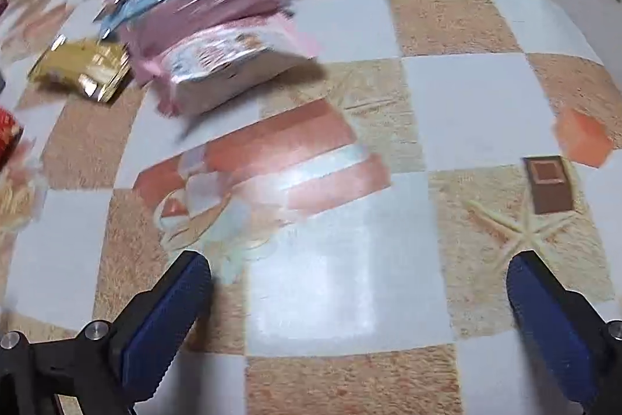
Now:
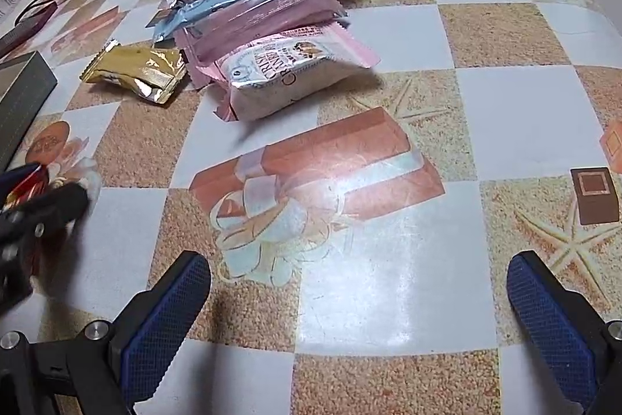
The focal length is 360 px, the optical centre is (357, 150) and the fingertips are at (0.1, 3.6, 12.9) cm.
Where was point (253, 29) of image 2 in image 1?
[196, 21]
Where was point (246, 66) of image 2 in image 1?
[187, 60]
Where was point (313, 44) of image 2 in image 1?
[254, 36]
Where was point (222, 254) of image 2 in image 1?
[168, 255]
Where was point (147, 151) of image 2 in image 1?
[92, 150]
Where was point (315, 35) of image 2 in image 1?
[258, 26]
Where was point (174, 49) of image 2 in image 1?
[118, 44]
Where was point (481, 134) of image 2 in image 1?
[429, 123]
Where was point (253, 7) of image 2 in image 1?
out of view
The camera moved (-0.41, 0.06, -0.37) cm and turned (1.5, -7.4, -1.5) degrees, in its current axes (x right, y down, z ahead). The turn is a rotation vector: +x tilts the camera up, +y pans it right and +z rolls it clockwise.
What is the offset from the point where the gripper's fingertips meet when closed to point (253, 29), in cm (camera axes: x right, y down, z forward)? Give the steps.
Same point in image 1: (196, 21)
Lens distortion: too large to triangulate
Estimated depth ≈ 17.9 cm
Right of the camera ≈ -5.6 cm
Down from the camera ≈ -6.5 cm
From the fingertips = (right, down, depth) - fingertips = (-5.6, -6.5, 17.9) - (0.1, 3.6, 12.9) = (-5.7, -10.1, 5.0) cm
Would the fingertips close on that exact spot? no
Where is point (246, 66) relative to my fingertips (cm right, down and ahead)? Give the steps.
Same point in image 1: (187, 60)
Lens distortion: too large to triangulate
Estimated depth ≈ 15.4 cm
Right of the camera ≈ -5.0 cm
Down from the camera ≈ -3.8 cm
From the fingertips = (right, down, depth) - fingertips = (-5.0, -3.8, 15.4) - (0.1, 3.6, 12.9) = (-5.1, -7.4, 2.5) cm
Would the fingertips close on that exact spot? no
